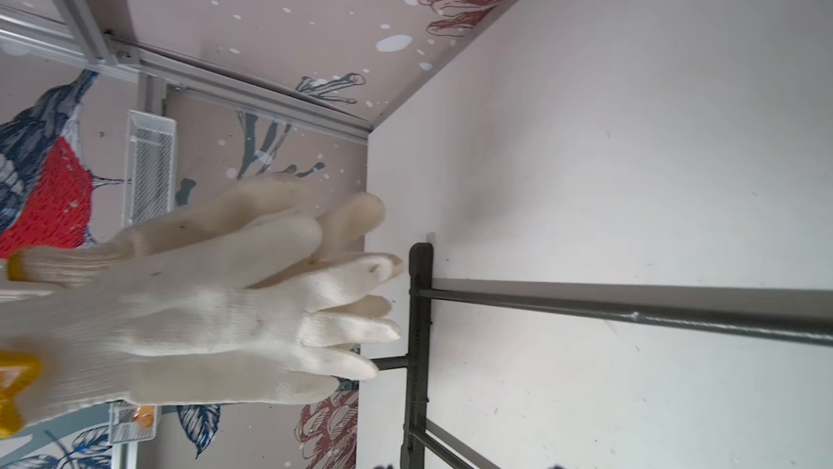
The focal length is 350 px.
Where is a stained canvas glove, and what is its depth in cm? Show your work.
Position in the image: (168, 332)
Opposite edges: (175, 248), (192, 403)
Span in the image = sqrt((192 - 175)**2 + (403 - 248)**2) = 156 px
Actual span ~ 8.4 cm
Depth = focal length * actual span / span in the image = 350 * 8.4 / 156 = 18.8 cm
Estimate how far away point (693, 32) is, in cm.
23.8
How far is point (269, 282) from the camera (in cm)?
20.2
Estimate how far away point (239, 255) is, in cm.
18.5
